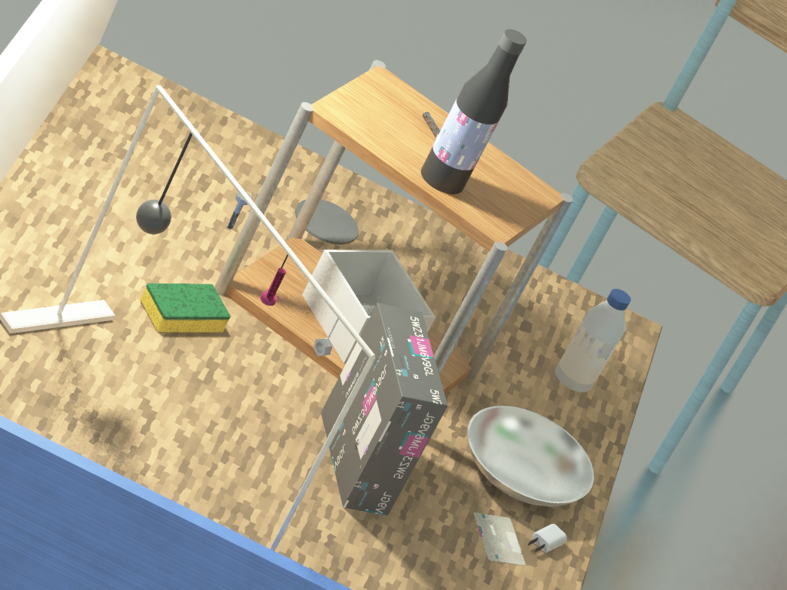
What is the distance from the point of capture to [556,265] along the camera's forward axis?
634.7 cm

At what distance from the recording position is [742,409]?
6.214 meters

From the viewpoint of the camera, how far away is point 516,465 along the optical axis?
4.127m

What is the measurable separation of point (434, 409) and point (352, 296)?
1.055ft

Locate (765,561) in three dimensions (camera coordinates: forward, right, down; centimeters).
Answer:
(585.4, 69.7, 49.8)

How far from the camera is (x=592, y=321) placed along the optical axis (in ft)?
13.996

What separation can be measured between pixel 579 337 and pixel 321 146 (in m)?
2.120

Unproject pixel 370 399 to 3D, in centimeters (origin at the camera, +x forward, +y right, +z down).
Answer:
(390.9, -2.9, 13.0)

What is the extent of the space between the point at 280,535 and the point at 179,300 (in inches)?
19.60

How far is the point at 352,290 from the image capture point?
4.117 metres

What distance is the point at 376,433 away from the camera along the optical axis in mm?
3867

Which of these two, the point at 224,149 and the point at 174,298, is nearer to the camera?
the point at 174,298

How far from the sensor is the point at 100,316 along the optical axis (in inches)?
157.76

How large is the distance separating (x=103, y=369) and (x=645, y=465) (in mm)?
2175

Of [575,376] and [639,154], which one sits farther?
[639,154]

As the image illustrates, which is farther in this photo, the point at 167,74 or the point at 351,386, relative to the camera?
the point at 167,74

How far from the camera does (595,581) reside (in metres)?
5.600

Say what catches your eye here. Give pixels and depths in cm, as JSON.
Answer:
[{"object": "card", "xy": [499, 538], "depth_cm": 399.9}, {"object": "bottle", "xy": [473, 119], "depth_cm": 390.1}]
